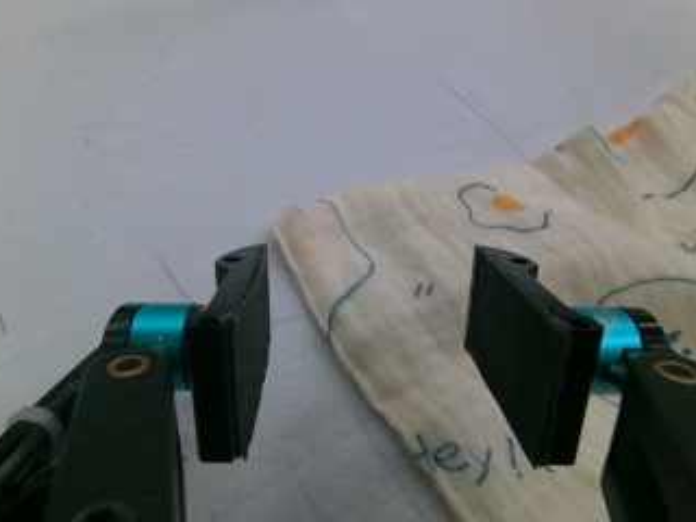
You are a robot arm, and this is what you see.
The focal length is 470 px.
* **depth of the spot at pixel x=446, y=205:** 171 mm
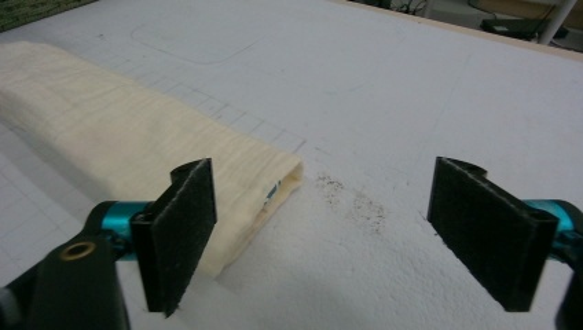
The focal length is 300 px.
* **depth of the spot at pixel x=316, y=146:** 217 mm
